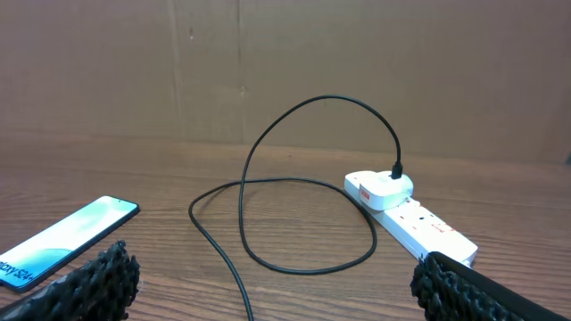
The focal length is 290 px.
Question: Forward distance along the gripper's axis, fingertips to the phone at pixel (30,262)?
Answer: 17.0 centimetres

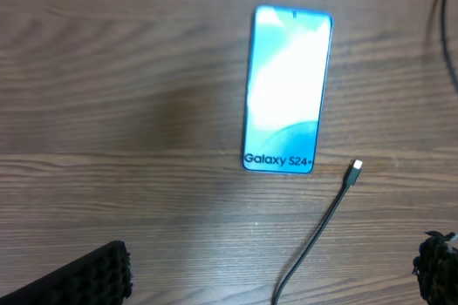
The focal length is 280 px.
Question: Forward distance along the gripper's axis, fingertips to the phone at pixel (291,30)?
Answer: 21.9 centimetres

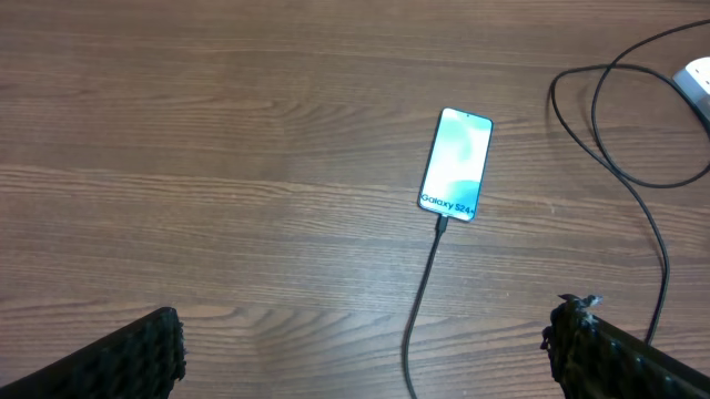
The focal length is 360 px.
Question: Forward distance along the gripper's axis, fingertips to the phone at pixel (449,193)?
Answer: 36.1 centimetres

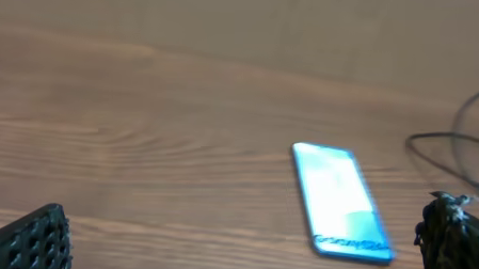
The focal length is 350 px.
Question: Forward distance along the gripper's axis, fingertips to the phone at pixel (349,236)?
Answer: 16.1 centimetres

